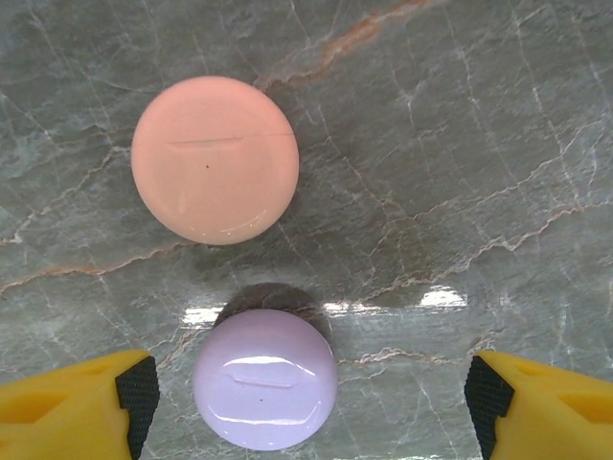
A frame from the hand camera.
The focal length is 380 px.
The round pink charging case located at (215, 158) is approximately 4.9 centimeters in width.
From where the picture was taken, the round purple charging case located at (265, 379) is about 12.2 centimeters away.
The round pink charging case located at (215, 158) has a depth from the camera of 10.4 centimeters.
